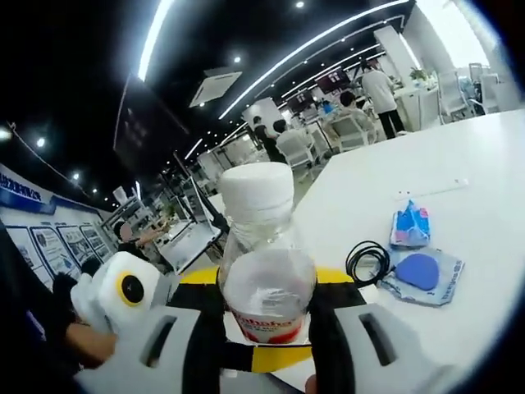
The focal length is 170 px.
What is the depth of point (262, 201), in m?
0.079
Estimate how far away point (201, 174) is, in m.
5.759
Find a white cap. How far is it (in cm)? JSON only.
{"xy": [257, 189], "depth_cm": 7.7}
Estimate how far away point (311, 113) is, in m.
3.424
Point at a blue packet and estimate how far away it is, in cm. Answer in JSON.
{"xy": [411, 225], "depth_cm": 29.2}
